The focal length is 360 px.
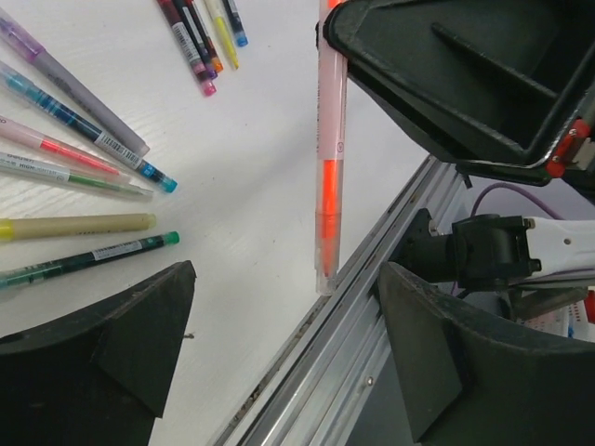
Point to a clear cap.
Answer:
[325, 280]

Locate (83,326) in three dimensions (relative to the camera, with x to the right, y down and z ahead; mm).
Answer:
(-49, 22, 82)

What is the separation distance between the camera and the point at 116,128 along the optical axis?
240 mm

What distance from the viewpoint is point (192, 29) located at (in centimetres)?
29.8

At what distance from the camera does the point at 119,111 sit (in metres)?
0.250

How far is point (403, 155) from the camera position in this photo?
0.562 metres

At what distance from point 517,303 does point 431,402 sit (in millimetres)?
811

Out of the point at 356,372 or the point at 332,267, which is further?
the point at 356,372

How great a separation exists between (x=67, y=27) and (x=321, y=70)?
208mm

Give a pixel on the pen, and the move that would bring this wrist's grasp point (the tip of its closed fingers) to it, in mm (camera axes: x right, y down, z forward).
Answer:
[327,185], offset (16, -32, -14)

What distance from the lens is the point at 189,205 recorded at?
278mm

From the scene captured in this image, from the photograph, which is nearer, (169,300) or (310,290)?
(169,300)

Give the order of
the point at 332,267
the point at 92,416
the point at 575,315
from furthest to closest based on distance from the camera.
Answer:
1. the point at 575,315
2. the point at 332,267
3. the point at 92,416

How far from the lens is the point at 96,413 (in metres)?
0.080

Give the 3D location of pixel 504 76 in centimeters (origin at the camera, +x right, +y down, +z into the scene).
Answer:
(6.9, -5.1, 12.2)

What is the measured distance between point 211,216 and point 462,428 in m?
0.245

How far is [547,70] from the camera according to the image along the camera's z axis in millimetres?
127

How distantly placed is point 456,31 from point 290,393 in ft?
0.978

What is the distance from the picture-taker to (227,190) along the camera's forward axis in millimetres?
306
